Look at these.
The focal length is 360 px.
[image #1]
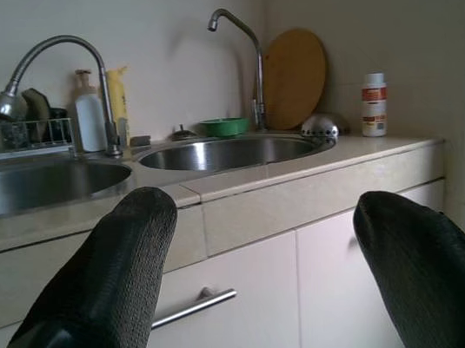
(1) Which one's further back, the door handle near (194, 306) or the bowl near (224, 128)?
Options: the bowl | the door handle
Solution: the bowl
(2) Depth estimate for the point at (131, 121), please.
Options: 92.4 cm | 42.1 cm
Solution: 92.4 cm
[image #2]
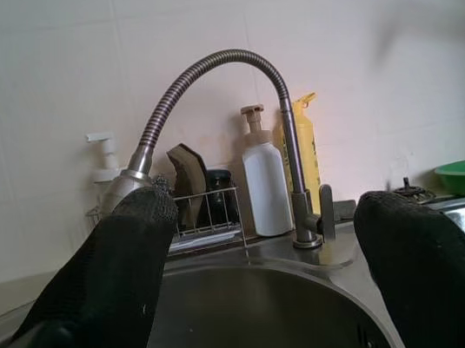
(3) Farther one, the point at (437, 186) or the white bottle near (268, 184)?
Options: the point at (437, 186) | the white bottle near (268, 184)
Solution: the point at (437, 186)
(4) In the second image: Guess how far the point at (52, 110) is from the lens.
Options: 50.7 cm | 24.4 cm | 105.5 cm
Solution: 50.7 cm
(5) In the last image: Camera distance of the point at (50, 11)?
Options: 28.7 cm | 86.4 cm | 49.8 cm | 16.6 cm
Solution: 49.8 cm
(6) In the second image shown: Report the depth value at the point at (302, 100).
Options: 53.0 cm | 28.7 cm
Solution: 53.0 cm
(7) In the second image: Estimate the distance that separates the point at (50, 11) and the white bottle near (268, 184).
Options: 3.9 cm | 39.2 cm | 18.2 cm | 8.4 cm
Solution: 39.2 cm
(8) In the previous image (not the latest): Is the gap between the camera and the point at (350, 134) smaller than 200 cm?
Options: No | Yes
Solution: Yes
